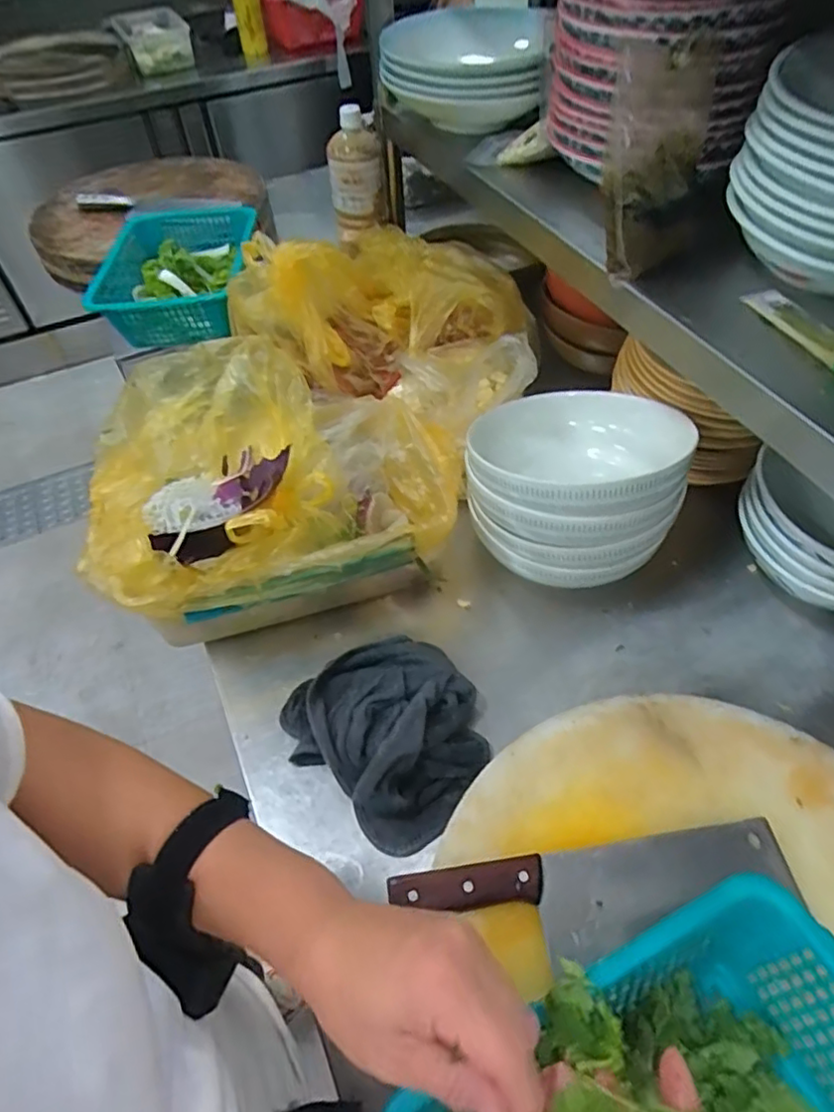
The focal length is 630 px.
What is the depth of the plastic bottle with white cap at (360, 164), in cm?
96.2
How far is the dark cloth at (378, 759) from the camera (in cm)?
63.6
